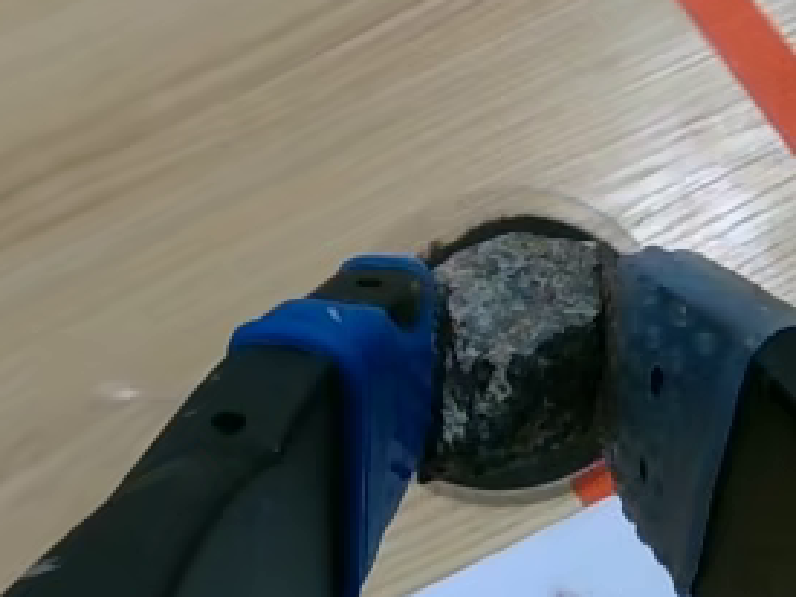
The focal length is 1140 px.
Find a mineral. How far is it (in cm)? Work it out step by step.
Pixel: (522, 337)
Endpoints: (442, 349), (604, 359)
Apparent size = sqrt((604 - 442)^2 + (359 - 349)^2) = 162 px
True size ≈ 2.1 cm
Depth = focal length * true size / apparent size = 1140 * 2.1 / 162 = 14.8 cm
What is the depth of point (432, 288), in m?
0.141
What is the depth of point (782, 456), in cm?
10.8
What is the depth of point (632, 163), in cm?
33.0
